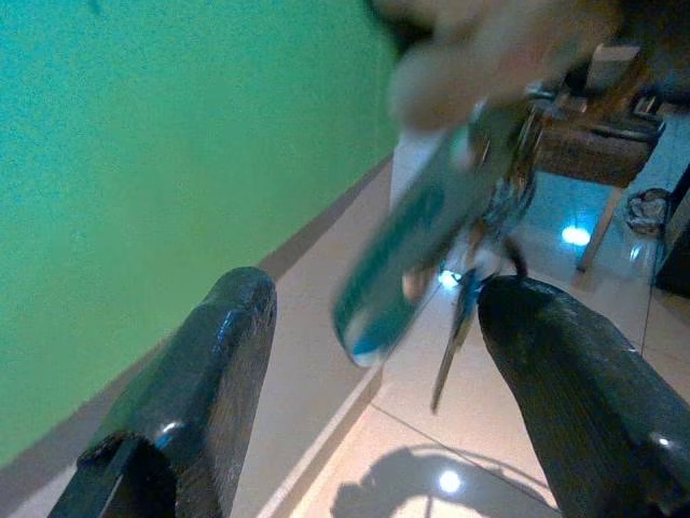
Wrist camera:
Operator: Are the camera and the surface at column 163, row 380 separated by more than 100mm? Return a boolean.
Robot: False
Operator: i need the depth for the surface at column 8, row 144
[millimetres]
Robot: 233mm.
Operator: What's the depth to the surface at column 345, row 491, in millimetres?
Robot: 873mm.
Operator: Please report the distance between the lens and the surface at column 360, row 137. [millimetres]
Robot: 545mm.
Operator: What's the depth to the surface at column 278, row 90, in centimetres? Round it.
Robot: 39cm.
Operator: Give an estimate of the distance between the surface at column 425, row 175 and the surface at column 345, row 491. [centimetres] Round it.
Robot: 91cm.
